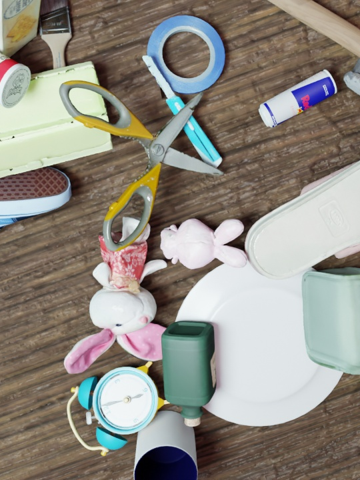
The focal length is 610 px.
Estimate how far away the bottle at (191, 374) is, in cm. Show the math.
Endpoints: (187, 321), (189, 426)
Physical span ≈ 13.5 cm
Span in the image = √((189 − 187)² + (426 − 321)²) = 105 px
Depth = focal length × physical span ÷ span in the image = 610 × 13.5 ÷ 105 = 78.4 cm
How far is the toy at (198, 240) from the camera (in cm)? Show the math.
Endpoints: (160, 234), (243, 231)
Physical span ≈ 10.4 cm
Span in the image = √((243 − 160)² + (234 − 231)²) = 83 px
Depth = focal length × physical span ÷ span in the image = 610 × 10.4 ÷ 83 = 76.4 cm
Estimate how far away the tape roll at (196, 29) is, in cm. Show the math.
Endpoints: (186, 15), (186, 94)
Physical span ≈ 9.7 cm
Span in the image = 94 − 15 = 79 px
Depth = focal length × physical span ÷ span in the image = 610 × 9.7 ÷ 79 = 74.9 cm
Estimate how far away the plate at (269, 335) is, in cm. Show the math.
Endpoints: (223, 264), (286, 422)
Physical span ≈ 22.7 cm
Span in the image = √((286 − 223)² + (422 − 264)²) = 170 px
Depth = focal length × physical span ÷ span in the image = 610 × 22.7 ÷ 170 = 81.5 cm
